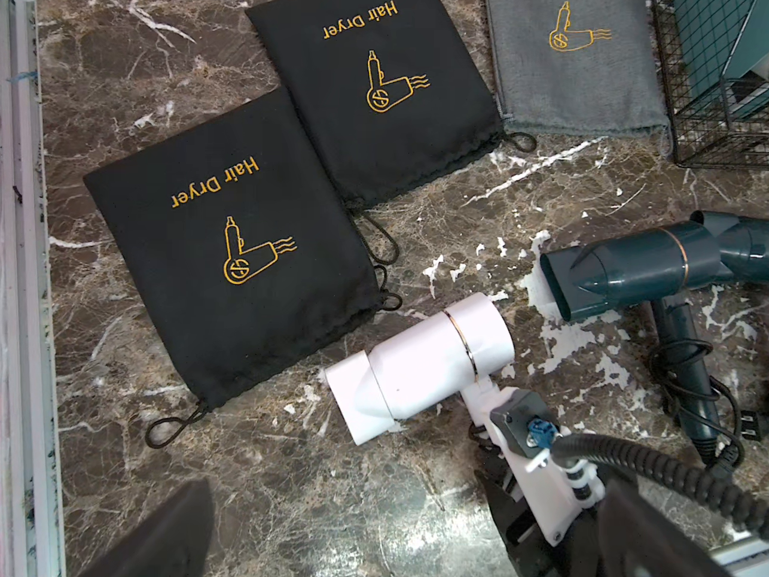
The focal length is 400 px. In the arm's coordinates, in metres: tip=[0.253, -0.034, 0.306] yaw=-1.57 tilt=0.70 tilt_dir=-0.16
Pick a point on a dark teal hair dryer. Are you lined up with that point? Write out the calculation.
Dark teal hair dryer: at (637, 268)
Where the gripper would land if it went straight down: (364, 407)
Error right in the picture ~ 0.255 m
Error up in the picture ~ 0.112 m
Picture right, in the arm's axes = (cos(yaw), sin(yaw)) = (cos(-1.57), sin(-1.57)) = (0.001, -1.000)
Picture up, in the arm's axes = (-sin(yaw), cos(yaw)) = (1.000, 0.001)
Move = error right * picture right + error up * picture up = 0.255 * (0.001, -1.000) + 0.112 * (1.000, 0.001) = (0.112, -0.255) m
Target = tip + move = (0.253, -0.034) + (0.112, -0.255) = (0.365, -0.289) m
Length of the move = sqrt(0.112**2 + (-0.255)**2) = 0.279 m
Lined up (within 0.02 m)? 0.279 >= 0.02, so no
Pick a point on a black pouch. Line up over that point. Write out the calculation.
Black pouch: at (238, 238)
Where the gripper would land if it went straight down: (364, 407)
Error right in the picture ~ -0.123 m
Error up in the picture ~ 0.147 m
Picture right, in the arm's axes = (cos(yaw), sin(yaw)) = (cos(-1.57), sin(-1.57)) = (0.001, -1.000)
Picture up, in the arm's axes = (-sin(yaw), cos(yaw)) = (1.000, 0.001)
Move = error right * picture right + error up * picture up = -0.123 * (0.001, -1.000) + 0.147 * (1.000, 0.001) = (0.147, 0.123) m
Target = tip + move = (0.253, -0.034) + (0.147, 0.123) = (0.400, 0.089) m
Length of the move = sqrt(0.147**2 + 0.123**2) = 0.192 m
Already lined up (within 0.02 m)? 0.192 >= 0.02, so no
